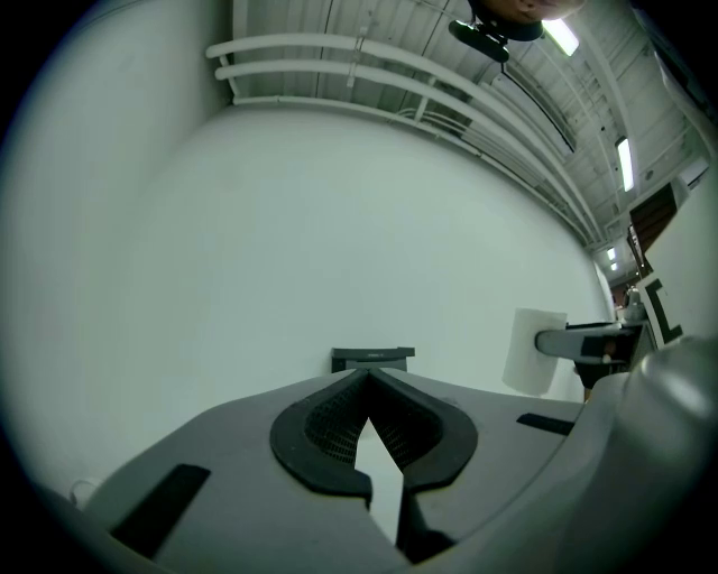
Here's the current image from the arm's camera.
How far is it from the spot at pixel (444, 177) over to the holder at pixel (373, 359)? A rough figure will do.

The distance of the spot at pixel (444, 177) from the holder at pixel (373, 359) is about 100 centimetres.

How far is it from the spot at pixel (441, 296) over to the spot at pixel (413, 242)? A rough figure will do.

The distance of the spot at pixel (441, 296) from the spot at pixel (413, 242) is about 21 centimetres.

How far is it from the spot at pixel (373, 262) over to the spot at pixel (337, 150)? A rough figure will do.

The distance of the spot at pixel (373, 262) from the spot at pixel (337, 150) is about 61 centimetres.

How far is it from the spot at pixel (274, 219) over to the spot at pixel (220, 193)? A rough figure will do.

The distance of the spot at pixel (274, 219) from the spot at pixel (220, 193) is about 27 centimetres.

